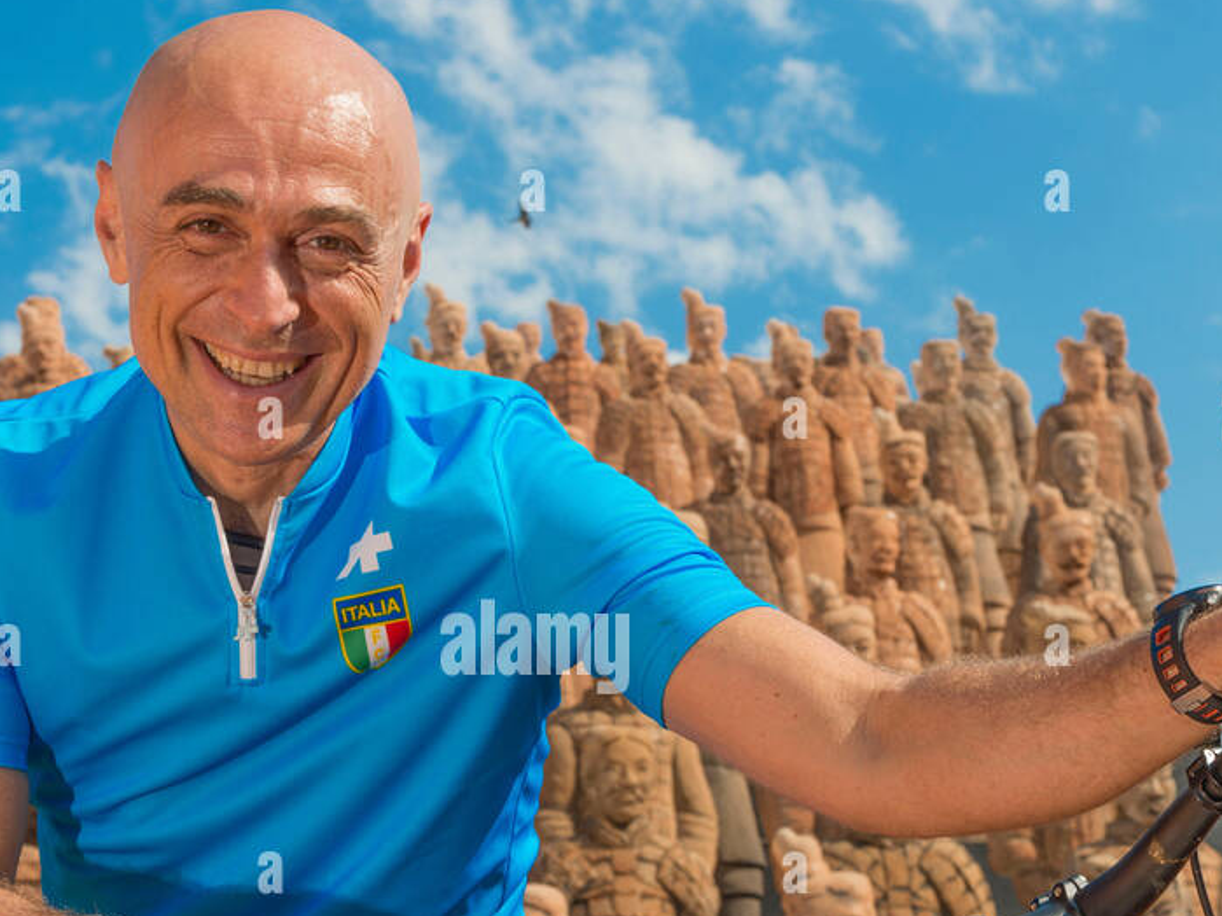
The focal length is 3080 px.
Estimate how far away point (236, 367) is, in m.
1.489
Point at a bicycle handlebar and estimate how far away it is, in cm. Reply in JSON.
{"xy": [1100, 895], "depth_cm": 138.5}
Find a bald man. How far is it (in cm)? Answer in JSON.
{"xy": [367, 749], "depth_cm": 145.7}
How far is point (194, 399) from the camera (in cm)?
150.2
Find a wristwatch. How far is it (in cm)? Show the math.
Location: (1179, 658)
Edges: (1179, 595), (1203, 722)
Span in the image = sqrt((1203 - 1179)^2 + (722 - 595)^2) = 129 px
Real span ≈ 5.3 cm
Distance from the camera = focal length * real span / span in the image = 3080 * 5.3 / 129 = 126.5 cm
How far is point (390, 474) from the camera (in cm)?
149.1
